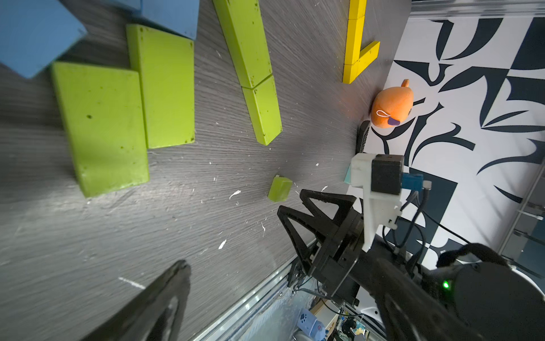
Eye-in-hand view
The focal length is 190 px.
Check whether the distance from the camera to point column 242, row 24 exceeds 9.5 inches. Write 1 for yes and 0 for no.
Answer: 0
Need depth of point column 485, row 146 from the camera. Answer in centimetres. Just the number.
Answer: 56.3
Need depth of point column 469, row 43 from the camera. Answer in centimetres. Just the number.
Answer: 58.2
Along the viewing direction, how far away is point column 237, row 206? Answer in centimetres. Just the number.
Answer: 22.0
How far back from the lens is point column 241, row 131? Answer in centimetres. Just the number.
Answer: 18.9
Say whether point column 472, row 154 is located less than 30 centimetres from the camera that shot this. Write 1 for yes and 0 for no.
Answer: 0
